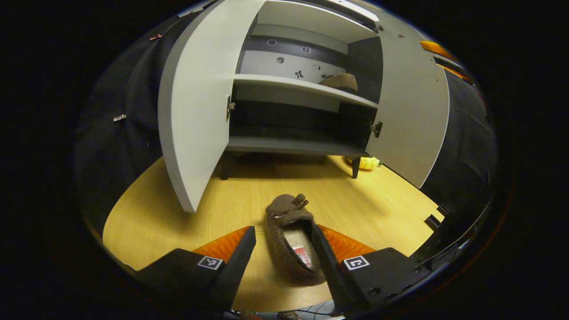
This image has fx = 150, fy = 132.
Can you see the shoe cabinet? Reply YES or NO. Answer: YES
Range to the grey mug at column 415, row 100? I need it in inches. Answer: not in this picture
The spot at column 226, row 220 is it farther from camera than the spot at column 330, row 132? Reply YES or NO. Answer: NO
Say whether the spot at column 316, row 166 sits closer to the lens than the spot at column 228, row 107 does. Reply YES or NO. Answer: NO
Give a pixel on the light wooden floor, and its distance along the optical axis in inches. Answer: column 177, row 222, 9.3 inches
